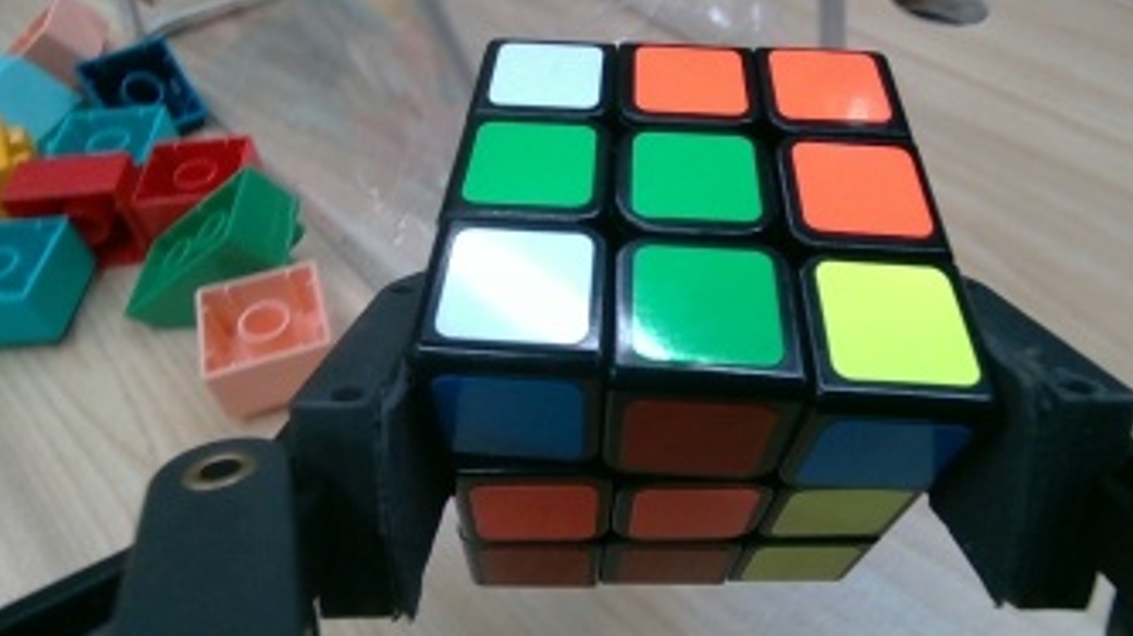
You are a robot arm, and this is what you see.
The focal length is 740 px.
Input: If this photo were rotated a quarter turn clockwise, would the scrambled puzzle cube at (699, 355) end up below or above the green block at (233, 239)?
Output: Below.
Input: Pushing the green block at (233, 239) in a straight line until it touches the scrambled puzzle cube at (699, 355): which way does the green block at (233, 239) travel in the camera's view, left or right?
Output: Right.
